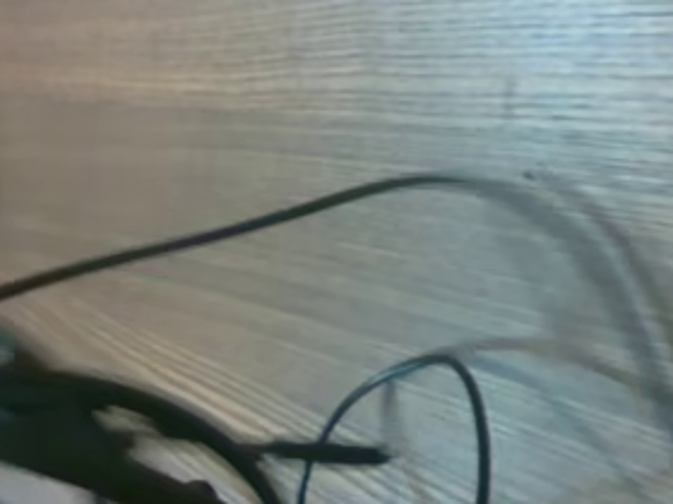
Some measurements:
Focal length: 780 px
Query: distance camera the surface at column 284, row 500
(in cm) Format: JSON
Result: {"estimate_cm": 35.0}
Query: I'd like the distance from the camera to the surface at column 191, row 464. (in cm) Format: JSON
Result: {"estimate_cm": 40.7}
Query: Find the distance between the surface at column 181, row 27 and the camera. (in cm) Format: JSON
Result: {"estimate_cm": 35.2}
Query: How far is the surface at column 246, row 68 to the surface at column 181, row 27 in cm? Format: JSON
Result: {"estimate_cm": 5.1}
